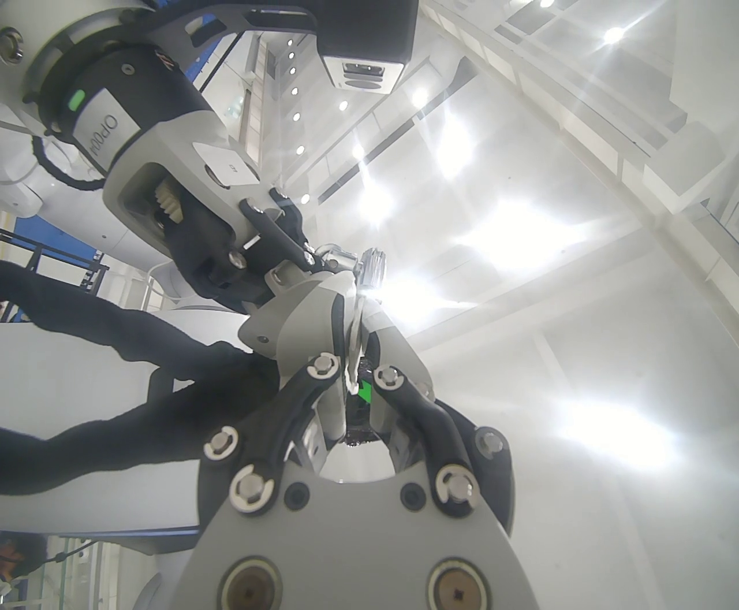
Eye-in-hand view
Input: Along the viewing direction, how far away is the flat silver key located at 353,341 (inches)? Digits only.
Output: 4.6
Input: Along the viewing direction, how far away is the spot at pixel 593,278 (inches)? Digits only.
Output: 136.0
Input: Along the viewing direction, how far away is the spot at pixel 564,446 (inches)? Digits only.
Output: 116.2
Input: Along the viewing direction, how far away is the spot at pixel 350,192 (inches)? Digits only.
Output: 226.9
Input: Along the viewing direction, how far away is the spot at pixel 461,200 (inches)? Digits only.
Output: 183.8
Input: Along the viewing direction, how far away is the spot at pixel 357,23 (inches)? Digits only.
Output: 3.5
